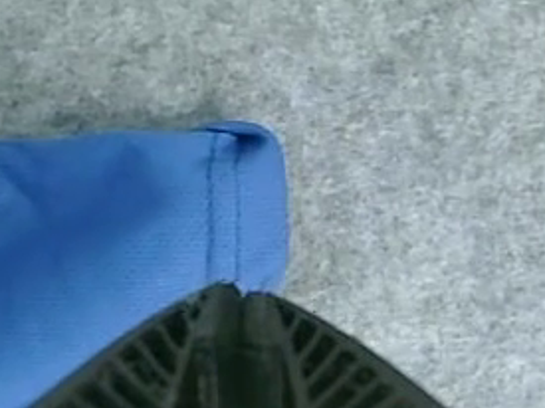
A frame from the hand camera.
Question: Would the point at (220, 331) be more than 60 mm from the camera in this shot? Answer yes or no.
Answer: yes

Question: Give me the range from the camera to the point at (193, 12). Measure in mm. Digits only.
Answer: 212

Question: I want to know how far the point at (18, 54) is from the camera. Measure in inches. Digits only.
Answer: 8.5

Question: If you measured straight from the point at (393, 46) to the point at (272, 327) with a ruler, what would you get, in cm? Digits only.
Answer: 11.0

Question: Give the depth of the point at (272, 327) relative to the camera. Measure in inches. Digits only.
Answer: 4.6

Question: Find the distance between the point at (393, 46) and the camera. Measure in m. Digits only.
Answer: 0.209

